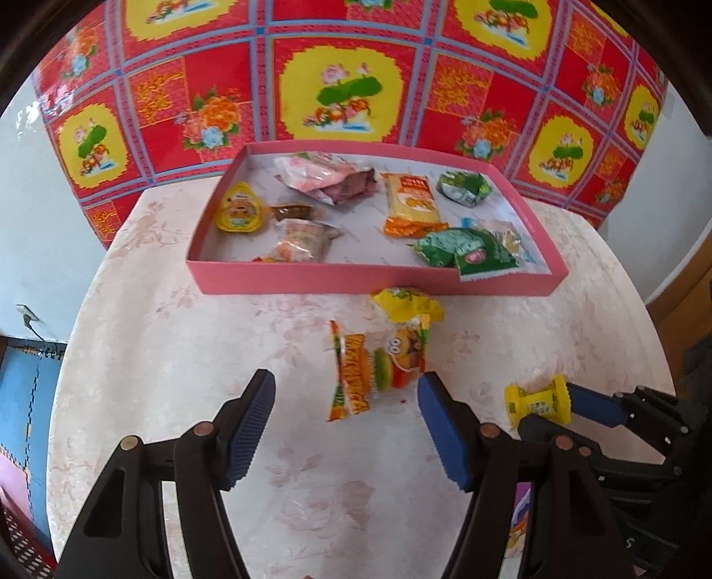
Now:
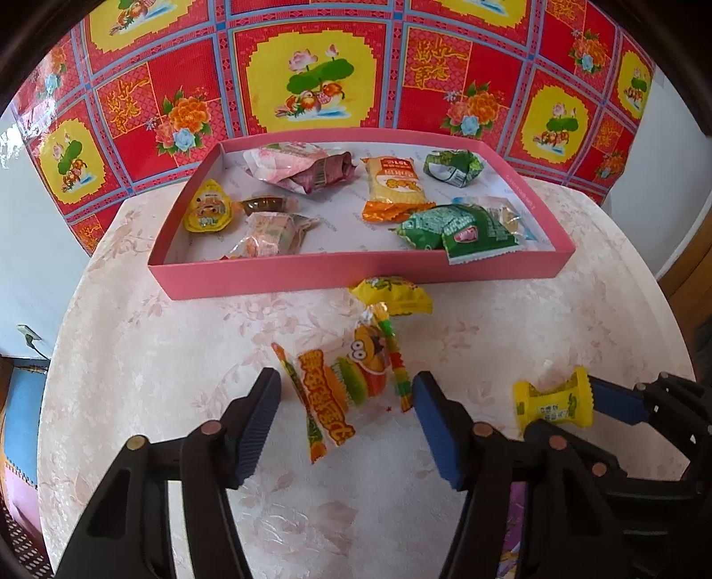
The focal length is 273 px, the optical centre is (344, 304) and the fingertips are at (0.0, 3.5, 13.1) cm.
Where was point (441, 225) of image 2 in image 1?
[454, 246]
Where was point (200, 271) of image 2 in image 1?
[237, 269]
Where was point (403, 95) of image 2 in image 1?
[424, 116]
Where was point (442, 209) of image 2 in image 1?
[456, 232]
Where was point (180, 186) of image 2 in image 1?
[206, 183]
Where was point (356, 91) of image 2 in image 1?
[381, 109]
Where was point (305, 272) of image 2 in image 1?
[334, 279]
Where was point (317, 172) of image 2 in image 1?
[344, 185]
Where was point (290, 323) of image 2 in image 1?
[318, 322]
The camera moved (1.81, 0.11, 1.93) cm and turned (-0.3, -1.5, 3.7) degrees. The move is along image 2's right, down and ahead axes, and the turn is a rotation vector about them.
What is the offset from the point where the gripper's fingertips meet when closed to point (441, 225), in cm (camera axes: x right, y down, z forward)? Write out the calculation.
Same point in image 1: (454, 246)
Lens distortion: too large to triangulate
Estimated depth ~ 13.6 cm
Right of the camera ~ 5.2 cm
Down from the camera ~ -4.2 cm
From the fingertips = (right, down, depth) - fingertips = (5.2, -4.2, 13.6) - (0.0, 3.5, 13.1) = (5.2, -7.7, 0.5) cm
If I closed now, would that point be between the fingertips? no
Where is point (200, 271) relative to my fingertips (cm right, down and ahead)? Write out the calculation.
Same point in image 1: (237, 269)
Lens distortion: too large to triangulate
Estimated depth ~ 12.5 cm
Right of the camera ~ -7.4 cm
Down from the camera ~ -1.7 cm
From the fingertips = (right, down, depth) - fingertips = (-7.4, -1.7, 12.5) - (0.0, 3.5, 13.1) = (-7.4, -5.2, -0.6) cm
If I closed now, would that point be between the fingertips? no
